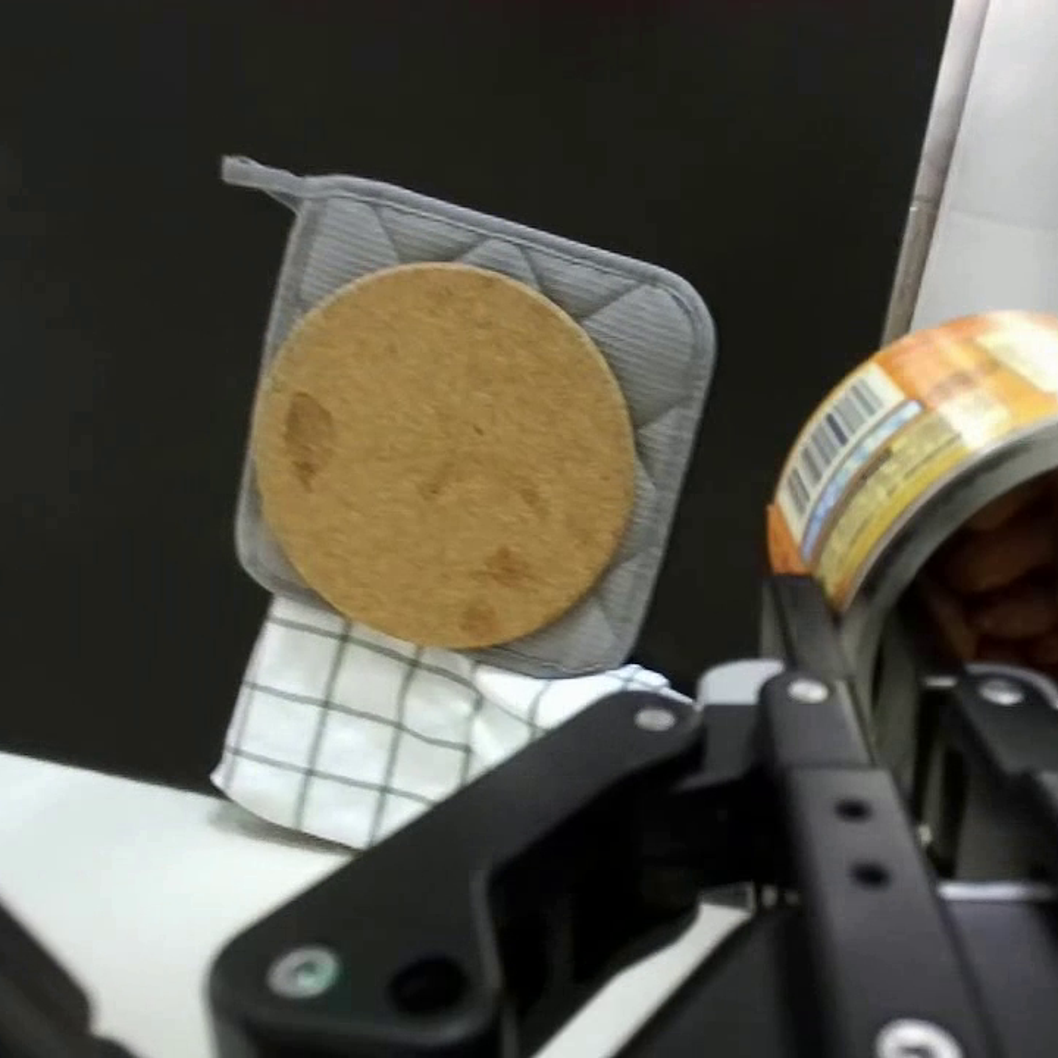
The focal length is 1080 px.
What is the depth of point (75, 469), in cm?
55.2
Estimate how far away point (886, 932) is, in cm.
8.0
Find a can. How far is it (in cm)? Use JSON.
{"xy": [1008, 394], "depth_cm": 15.8}
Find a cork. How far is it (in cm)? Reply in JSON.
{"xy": [447, 468], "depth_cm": 51.1}
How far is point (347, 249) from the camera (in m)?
0.51
